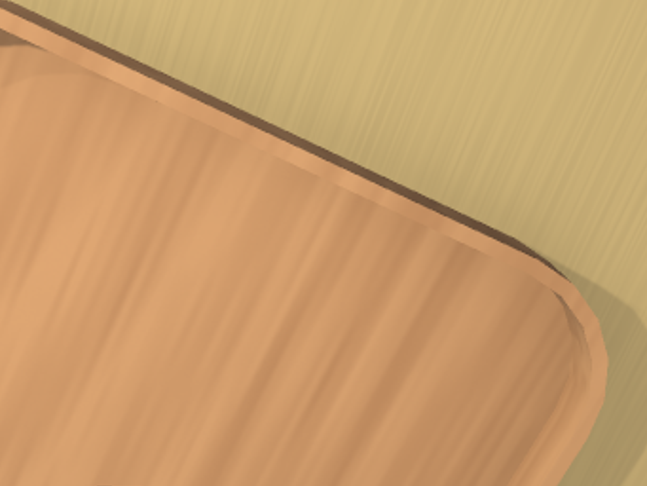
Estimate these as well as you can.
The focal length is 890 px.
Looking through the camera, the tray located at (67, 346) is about 18.1 cm away.
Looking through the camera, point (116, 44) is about 16.8 cm away.
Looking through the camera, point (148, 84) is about 15.7 cm away.
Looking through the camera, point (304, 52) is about 17.1 cm away.
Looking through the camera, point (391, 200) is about 16.7 cm away.
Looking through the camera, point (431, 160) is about 18.0 cm away.
